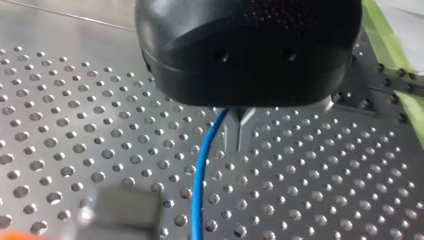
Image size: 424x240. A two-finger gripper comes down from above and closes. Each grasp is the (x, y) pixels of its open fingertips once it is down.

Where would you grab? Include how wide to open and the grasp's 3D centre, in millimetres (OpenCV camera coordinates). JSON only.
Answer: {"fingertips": [[178, 161], [222, 173]], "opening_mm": 28, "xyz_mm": [-9, 24, 188]}

